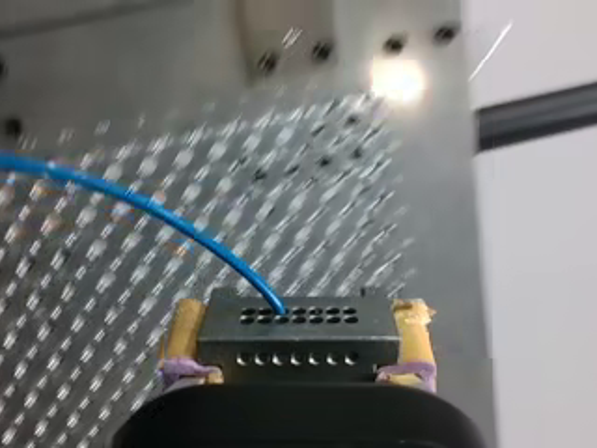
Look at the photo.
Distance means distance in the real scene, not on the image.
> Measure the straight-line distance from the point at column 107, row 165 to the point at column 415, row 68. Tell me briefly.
18.4 cm
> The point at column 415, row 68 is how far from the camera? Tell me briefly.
32.7 cm.
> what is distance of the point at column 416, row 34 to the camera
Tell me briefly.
The point at column 416, row 34 sits about 32.2 cm away.
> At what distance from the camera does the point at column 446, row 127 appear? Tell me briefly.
The depth is 33.8 cm.
